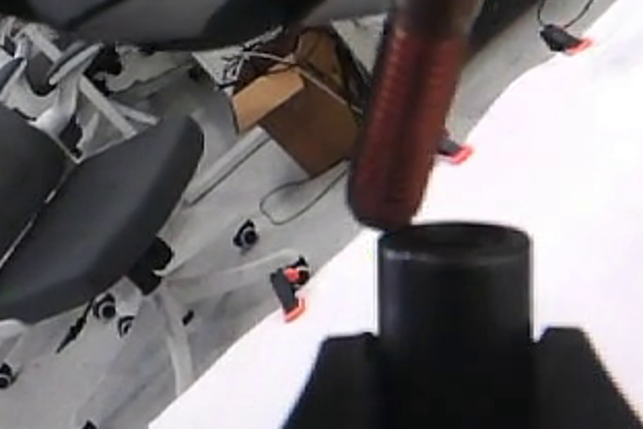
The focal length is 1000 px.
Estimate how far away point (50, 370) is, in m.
2.663
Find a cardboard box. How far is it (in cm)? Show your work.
Location: (293, 102)
Edges: (280, 48), (310, 174)
Apparent size = sqrt((310 - 280)**2 + (174 - 48)**2) = 130 px
True size ~ 34.0 cm
Distance from the camera = focal length * true size / apparent size = 1000 * 34.0 / 130 = 261.5 cm
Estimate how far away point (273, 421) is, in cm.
64.6
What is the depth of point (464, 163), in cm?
75.1
